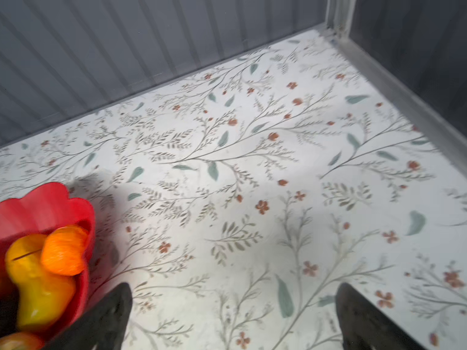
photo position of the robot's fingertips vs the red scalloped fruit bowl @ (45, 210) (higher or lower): Lower.
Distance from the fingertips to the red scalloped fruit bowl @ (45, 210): 322 mm.
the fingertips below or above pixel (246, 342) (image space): Above.
